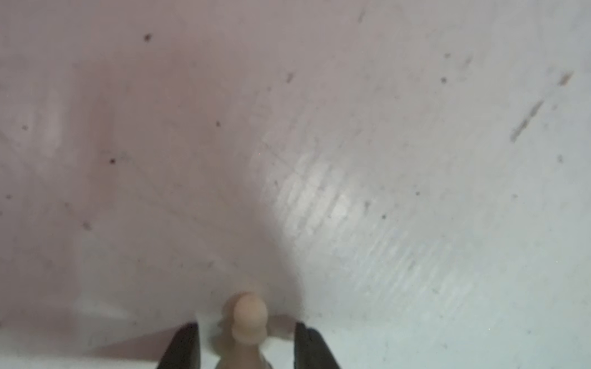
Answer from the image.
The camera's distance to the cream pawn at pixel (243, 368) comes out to 10.1 cm.
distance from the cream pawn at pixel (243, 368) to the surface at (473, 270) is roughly 6.6 cm
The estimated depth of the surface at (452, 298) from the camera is 11.5 cm.
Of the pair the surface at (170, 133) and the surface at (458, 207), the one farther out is the surface at (458, 207).
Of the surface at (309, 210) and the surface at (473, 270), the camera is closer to the surface at (309, 210).
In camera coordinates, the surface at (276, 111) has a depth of 7.3 cm.
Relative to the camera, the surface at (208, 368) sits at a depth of 10.5 cm.
